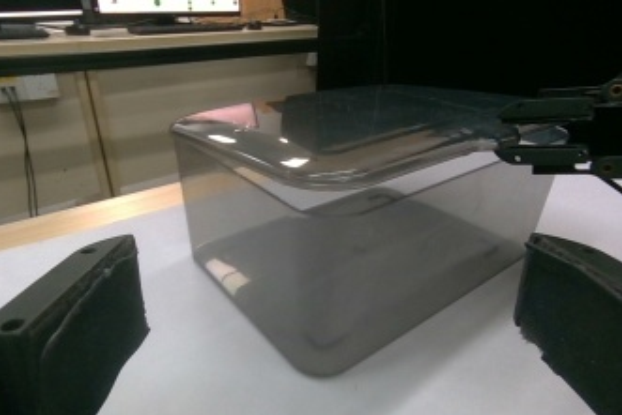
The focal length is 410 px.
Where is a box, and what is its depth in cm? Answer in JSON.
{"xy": [361, 211], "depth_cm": 16.8}
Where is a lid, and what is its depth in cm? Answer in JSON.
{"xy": [339, 138], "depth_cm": 20.4}
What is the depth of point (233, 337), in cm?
24.1
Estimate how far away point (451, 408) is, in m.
0.199
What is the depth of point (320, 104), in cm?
29.3
